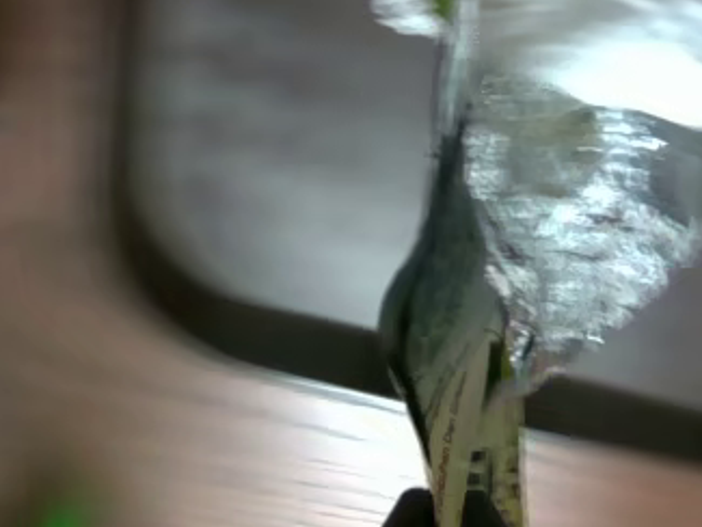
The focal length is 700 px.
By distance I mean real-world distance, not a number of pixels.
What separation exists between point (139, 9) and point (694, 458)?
20.5 cm

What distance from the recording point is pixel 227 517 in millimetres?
246

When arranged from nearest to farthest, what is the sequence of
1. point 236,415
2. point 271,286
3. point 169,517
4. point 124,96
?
point 124,96 → point 271,286 → point 236,415 → point 169,517

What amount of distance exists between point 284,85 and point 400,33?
0.103ft

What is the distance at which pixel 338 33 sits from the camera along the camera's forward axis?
0.17m

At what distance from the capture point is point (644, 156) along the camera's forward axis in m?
0.17

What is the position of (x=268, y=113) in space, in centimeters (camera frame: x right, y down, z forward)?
(-2.0, -3.7, 17.9)

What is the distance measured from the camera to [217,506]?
0.802ft

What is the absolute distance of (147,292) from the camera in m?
0.21

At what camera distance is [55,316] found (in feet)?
0.71

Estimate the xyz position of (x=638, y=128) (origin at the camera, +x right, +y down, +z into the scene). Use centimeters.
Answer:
(7.0, -3.3, 16.3)

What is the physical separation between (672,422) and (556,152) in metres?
0.10

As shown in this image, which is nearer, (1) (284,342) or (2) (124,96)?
(2) (124,96)

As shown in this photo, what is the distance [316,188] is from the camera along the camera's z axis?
7.36 inches

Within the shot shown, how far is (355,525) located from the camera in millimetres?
243

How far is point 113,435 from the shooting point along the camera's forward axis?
23.5cm

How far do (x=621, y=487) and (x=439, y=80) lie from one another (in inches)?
5.78

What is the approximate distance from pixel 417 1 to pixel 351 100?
0.03 meters

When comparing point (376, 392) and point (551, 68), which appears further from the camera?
point (376, 392)

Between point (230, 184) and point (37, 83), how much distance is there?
5.2 cm

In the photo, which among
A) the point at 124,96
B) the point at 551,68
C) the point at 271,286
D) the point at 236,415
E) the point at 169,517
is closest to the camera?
the point at 551,68

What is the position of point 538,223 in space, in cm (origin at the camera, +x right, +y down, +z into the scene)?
(4.8, -1.0, 17.5)
